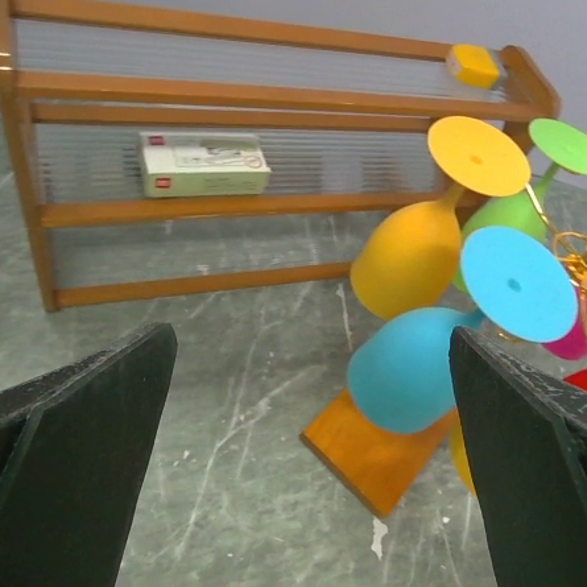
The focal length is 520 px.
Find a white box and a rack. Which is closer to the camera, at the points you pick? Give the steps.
White box: at (182, 164), depth: about 46.2 cm
Rack: at (340, 106), depth: about 41.6 cm
Compare the depths: 41.6 < 46.2
Answer: rack
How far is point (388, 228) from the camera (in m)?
0.421
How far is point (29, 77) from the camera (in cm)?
32.3
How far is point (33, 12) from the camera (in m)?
0.363
